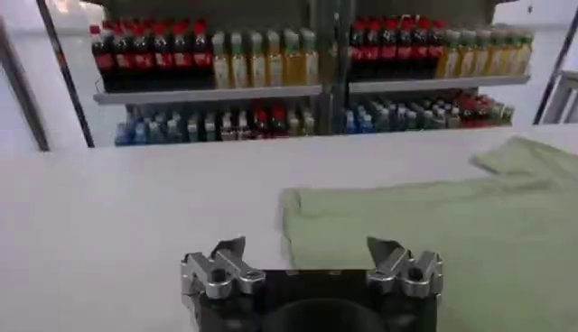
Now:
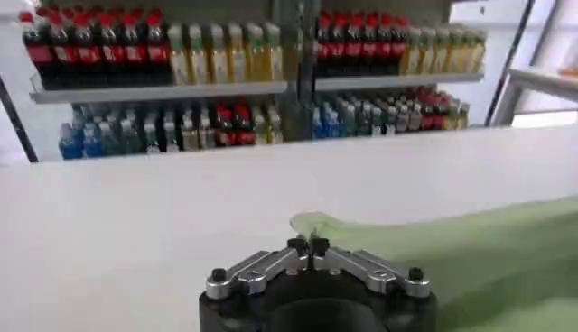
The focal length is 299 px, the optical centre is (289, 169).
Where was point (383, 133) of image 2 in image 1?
hidden
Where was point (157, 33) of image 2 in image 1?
[202, 41]
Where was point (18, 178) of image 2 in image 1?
[88, 159]
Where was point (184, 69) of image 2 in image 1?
[225, 73]
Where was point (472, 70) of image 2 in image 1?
[517, 72]
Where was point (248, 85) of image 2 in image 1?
[284, 88]
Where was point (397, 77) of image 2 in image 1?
[435, 79]
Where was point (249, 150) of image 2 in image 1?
[282, 141]
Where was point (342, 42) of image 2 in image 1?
[377, 46]
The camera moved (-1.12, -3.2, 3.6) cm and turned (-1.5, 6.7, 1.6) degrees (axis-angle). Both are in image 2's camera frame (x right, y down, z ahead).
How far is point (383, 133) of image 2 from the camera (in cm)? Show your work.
In image 1: hidden, so can't triangulate
Depth ≈ 144.8 cm
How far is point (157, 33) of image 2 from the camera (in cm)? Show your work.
In image 1: (202, 41)
Lens distortion: small
Corrected for the turn = (202, 41) rotated by (1.5, -6.7, -1.6) degrees = (157, 29)
Disparity in y = 29 - 33 = -4 px, too small to triangulate
Depth ≈ 102.0 cm
